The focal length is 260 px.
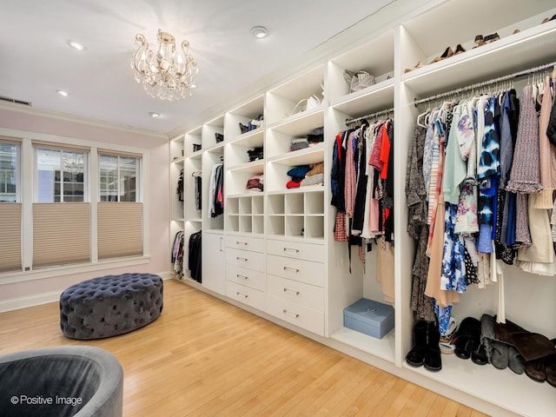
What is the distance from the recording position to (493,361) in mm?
1682

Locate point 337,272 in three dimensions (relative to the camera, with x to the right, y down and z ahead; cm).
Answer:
(52, 55, 223)

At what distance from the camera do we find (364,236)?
1.93 meters

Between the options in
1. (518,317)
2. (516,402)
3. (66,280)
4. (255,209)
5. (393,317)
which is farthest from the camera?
(66,280)

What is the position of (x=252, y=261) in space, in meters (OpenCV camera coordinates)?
(-0.28, 0.59, 2.83)

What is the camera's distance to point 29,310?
3.14 m

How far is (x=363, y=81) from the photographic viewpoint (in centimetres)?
210

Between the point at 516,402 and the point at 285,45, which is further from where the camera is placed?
the point at 285,45

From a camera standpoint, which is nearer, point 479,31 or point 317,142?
point 479,31

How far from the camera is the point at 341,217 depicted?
213cm

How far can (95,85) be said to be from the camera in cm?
272

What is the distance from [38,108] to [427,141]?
4.52 m

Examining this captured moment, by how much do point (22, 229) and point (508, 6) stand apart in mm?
5215

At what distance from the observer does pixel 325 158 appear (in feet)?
7.10

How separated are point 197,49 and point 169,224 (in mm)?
3171

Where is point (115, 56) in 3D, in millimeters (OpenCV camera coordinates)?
(-1391, -1302, 2191)

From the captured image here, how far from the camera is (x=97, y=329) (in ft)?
7.74

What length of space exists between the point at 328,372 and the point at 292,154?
5.96ft

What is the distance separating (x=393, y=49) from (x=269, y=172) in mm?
1482

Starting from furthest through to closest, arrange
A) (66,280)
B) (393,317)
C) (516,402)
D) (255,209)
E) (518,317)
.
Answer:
1. (66,280)
2. (255,209)
3. (393,317)
4. (518,317)
5. (516,402)

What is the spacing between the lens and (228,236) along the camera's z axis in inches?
125

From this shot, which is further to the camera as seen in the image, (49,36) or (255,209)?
(255,209)

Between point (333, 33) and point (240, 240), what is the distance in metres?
2.17
